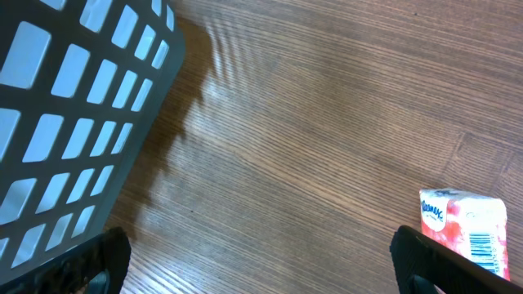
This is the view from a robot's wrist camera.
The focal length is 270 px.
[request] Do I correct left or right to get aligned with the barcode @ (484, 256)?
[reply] right
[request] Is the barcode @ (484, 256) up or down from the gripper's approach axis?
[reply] down
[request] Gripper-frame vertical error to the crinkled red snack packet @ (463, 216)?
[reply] 37 mm down
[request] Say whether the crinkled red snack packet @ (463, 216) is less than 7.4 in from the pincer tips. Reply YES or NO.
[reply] YES
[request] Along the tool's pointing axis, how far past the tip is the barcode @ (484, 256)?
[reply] approx. 43 mm
